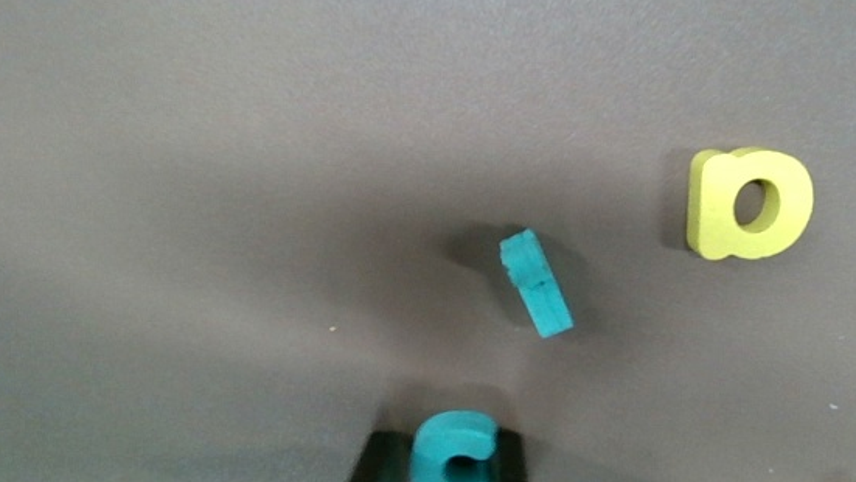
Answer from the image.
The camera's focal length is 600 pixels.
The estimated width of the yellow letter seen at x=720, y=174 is 2.6 centimetres.
